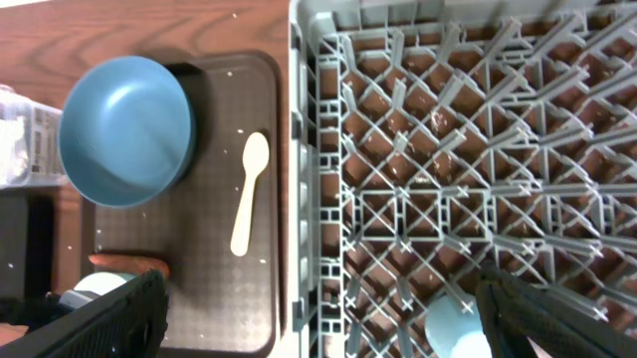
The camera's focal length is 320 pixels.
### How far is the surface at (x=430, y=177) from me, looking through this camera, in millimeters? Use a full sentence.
The estimated depth of the surface at (x=430, y=177) from the camera is 376 mm.

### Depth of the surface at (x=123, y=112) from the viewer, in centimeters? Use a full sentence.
The estimated depth of the surface at (x=123, y=112) from the camera is 47.0 cm.

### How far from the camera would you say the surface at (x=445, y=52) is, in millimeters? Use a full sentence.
In this image, the depth of the surface at (x=445, y=52) is roughly 371 mm.

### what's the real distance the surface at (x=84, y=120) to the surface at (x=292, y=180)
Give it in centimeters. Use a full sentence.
A string stretched from the surface at (x=84, y=120) to the surface at (x=292, y=180) would measure 34.5 cm.

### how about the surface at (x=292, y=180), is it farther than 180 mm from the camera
yep

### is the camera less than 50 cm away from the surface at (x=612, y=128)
yep

